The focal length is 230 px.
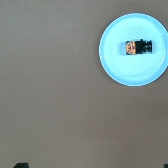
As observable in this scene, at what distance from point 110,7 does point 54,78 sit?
241 millimetres

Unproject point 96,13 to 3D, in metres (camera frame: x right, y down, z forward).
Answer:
(0.034, -0.184, 0.597)

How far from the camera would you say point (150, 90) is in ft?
1.996

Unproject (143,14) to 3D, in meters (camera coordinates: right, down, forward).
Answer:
(0.151, -0.176, 0.565)

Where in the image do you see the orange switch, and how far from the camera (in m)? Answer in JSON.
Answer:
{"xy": [138, 47], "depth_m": 0.567}

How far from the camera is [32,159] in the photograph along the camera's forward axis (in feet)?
2.274

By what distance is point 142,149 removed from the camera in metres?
0.639

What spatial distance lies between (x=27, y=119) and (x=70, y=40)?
25.7cm

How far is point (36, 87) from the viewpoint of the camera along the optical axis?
65.3 centimetres

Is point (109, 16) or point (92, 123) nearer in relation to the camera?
point (109, 16)

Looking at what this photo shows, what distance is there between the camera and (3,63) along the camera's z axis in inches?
25.82

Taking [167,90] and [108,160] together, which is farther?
[108,160]

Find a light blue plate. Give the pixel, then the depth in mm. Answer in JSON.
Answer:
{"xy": [119, 70], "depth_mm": 604}

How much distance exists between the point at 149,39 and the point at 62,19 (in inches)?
9.27

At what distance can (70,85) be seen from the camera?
63.9cm

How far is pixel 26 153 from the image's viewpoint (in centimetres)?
69.2

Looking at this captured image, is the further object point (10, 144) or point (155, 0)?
point (10, 144)

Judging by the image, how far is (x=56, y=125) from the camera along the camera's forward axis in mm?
664

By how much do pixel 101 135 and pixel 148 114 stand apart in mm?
146
